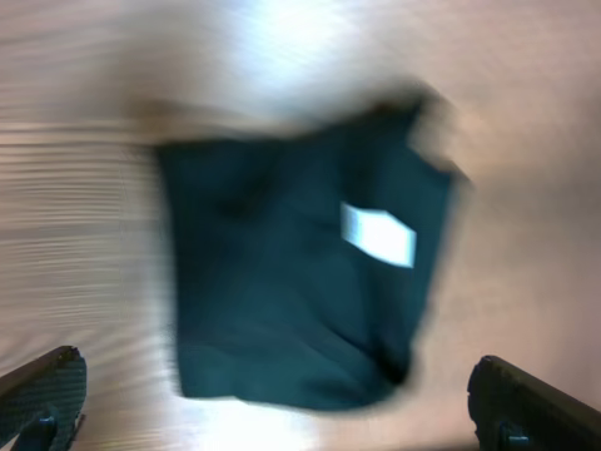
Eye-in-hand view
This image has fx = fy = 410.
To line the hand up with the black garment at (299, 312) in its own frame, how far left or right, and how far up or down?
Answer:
Right: 16 millimetres, down: 144 millimetres.
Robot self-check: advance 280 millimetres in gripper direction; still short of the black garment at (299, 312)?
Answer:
No.
